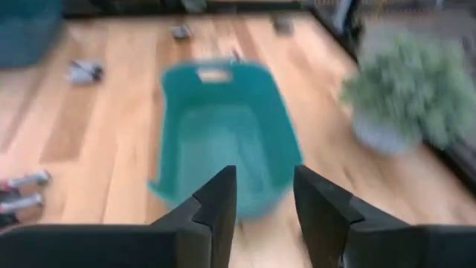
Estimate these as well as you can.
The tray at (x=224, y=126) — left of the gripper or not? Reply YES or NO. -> YES
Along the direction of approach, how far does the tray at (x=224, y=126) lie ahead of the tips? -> Around 24.2 centimetres
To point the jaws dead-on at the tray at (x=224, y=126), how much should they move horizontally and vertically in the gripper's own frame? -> Left 3.6 centimetres, down 5.8 centimetres
